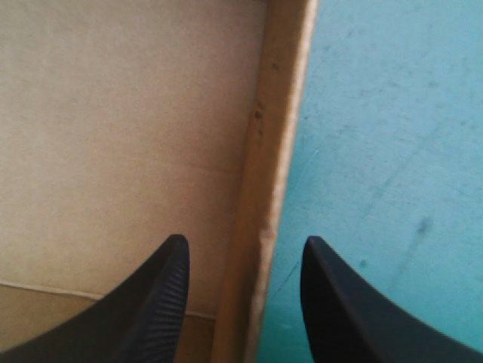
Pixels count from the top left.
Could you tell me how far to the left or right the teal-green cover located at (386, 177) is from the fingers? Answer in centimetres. 7.5 cm right.
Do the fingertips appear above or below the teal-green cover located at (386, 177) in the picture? Below.
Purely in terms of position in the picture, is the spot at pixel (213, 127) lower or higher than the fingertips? Higher.
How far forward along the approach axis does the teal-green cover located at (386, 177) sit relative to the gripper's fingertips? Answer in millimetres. 79 mm.
